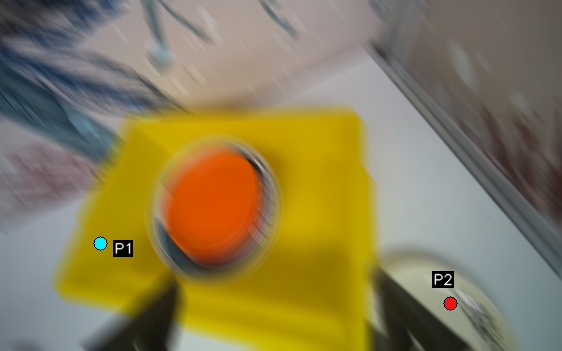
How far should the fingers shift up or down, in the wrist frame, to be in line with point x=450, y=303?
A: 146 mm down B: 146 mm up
A
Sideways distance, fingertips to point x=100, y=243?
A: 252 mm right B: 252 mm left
B
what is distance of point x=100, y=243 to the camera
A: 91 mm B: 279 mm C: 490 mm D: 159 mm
B
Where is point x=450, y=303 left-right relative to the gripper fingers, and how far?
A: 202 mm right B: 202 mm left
A
